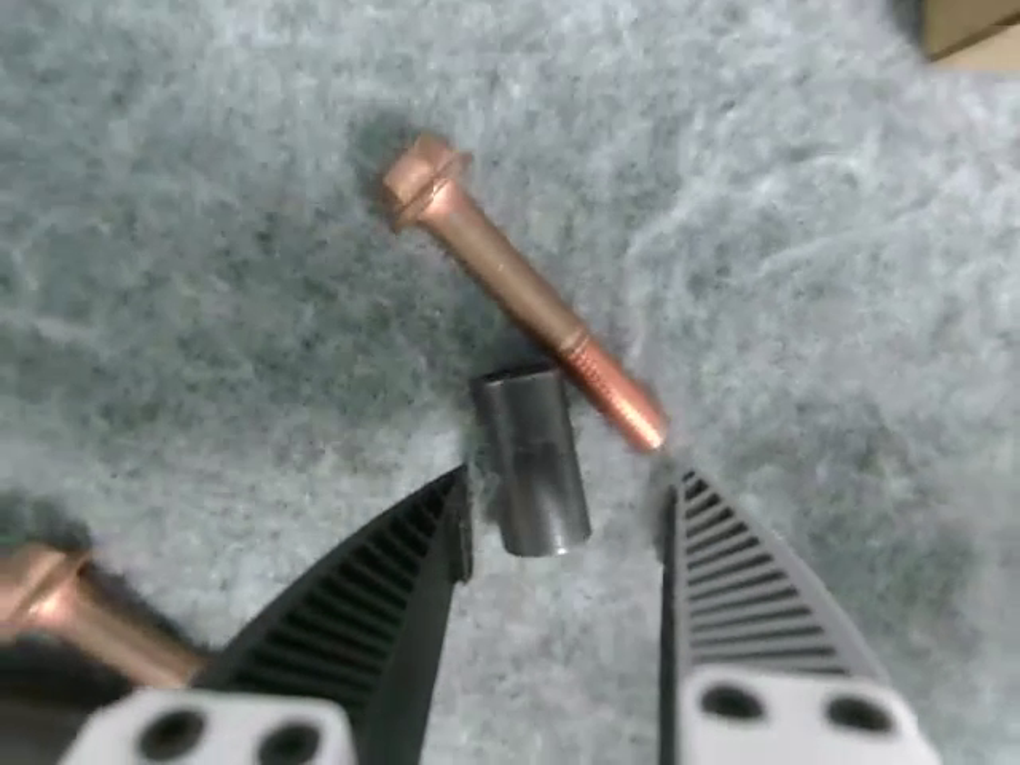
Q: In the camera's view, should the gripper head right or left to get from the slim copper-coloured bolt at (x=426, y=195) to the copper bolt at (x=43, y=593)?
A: Left.
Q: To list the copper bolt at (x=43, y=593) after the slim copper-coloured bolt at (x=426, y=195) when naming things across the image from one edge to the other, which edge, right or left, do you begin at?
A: Right.
